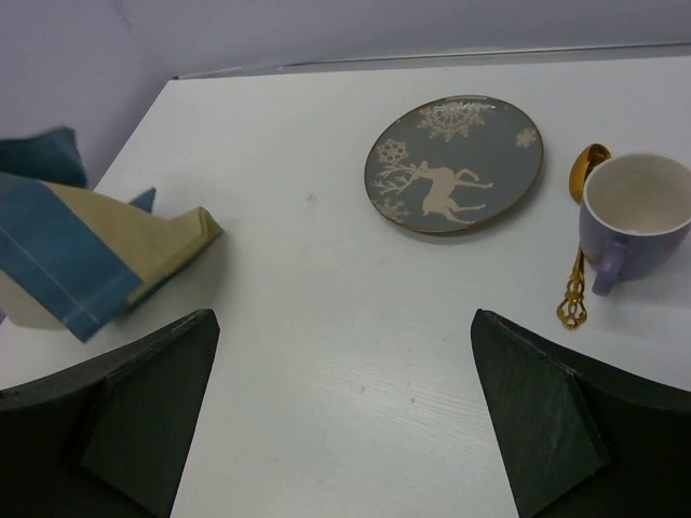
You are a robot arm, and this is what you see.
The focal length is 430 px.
The surface at [130, 83] appears at a camera distance of 87.1 cm.
The estimated depth of the surface at [416, 259] from the camera is 48.3 cm.
From the viewpoint of this photo, the placemat @ [92, 253] is 42.2 cm away.
